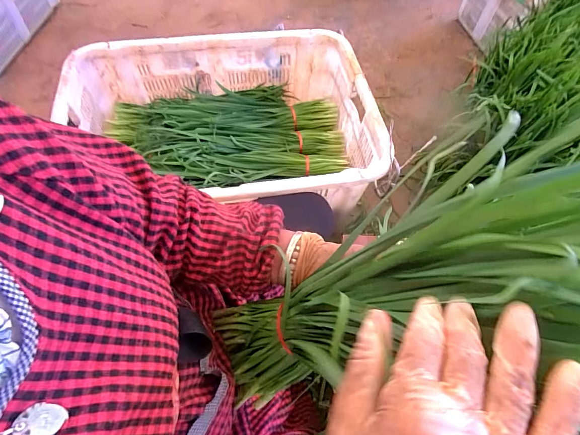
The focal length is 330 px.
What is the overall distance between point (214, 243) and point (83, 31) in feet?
5.751

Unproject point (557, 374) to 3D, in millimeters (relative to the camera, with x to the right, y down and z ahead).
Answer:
(134, 79, 166)

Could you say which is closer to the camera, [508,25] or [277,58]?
[277,58]

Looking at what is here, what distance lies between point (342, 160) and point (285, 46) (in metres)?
0.343

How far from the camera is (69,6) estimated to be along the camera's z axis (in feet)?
5.187

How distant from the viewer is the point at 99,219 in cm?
24.9

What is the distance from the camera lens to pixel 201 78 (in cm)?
92.6

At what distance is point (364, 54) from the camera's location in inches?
57.83

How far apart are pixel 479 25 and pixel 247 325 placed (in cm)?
164.5

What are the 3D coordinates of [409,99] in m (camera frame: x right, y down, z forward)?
(0.497, -0.491, 1.378)

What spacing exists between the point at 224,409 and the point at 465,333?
0.282 metres

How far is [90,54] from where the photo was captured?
817mm

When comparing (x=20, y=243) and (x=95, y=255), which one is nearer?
(x=20, y=243)

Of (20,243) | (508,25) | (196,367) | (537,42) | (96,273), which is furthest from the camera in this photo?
(508,25)

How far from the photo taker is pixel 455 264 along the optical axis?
235 mm

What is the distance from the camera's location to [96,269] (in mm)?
232

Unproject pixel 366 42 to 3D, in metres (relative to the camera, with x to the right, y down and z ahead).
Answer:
(0.345, -0.793, 1.497)

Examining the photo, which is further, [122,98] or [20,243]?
[122,98]

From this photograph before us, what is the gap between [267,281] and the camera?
0.378 m

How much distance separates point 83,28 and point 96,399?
1.900 m

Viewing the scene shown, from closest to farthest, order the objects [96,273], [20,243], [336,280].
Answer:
[20,243], [96,273], [336,280]

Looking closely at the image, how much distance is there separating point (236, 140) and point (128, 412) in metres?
0.691

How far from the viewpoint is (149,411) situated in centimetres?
24.4
